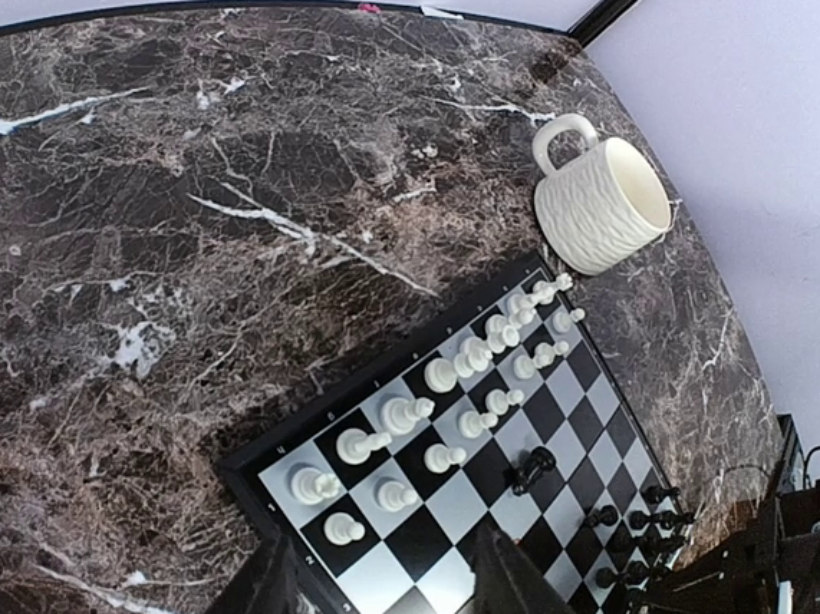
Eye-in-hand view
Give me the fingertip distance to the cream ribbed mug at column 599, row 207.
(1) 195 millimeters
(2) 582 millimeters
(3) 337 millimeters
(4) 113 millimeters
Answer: (3) 337 millimeters
